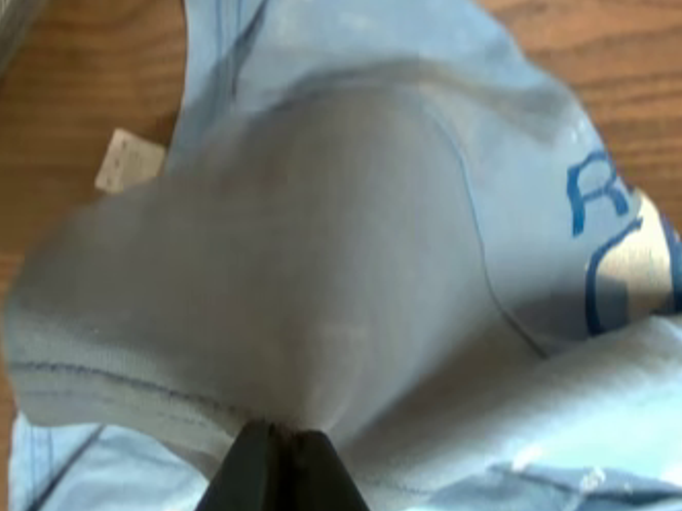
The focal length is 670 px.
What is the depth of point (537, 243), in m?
0.300
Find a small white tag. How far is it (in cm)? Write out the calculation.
Location: (134, 156)
Edge pixels: (122, 189), (141, 139)
Size in pixels = √((141 − 122)² + (189 − 139)²) = 53 px
Actual size ≈ 2.3 cm
Depth = focal length × actual size / size in pixels = 670 × 2.3 / 53 = 29.1 cm
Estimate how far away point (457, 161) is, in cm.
28.5
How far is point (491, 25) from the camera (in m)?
0.272
